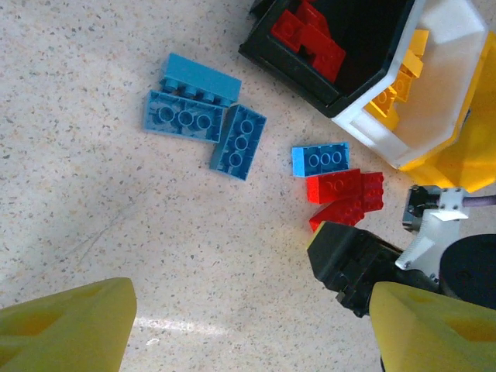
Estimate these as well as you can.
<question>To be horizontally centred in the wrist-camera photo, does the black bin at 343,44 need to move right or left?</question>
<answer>Left</answer>
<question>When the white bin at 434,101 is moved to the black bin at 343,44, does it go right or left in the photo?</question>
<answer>Left</answer>
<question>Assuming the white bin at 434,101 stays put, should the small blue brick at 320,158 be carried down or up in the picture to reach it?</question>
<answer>Up</answer>
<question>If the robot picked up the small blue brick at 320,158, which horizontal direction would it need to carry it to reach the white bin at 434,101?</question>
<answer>Right</answer>
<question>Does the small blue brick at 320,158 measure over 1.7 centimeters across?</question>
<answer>Yes</answer>
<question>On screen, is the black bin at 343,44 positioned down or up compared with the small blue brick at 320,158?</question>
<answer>Up</answer>
